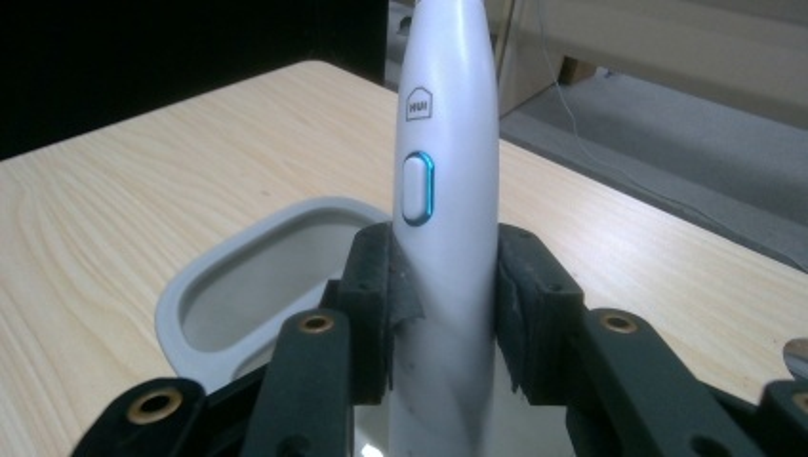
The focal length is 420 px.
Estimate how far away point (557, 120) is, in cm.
181.1
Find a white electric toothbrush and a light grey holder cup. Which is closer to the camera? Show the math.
White electric toothbrush: pixel (444, 191), depth: about 8.9 cm
Light grey holder cup: pixel (239, 286), depth: about 13.4 cm
Compare the depths: 8.9 < 13.4
Answer: white electric toothbrush
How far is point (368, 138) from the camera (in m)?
0.390
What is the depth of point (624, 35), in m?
1.341
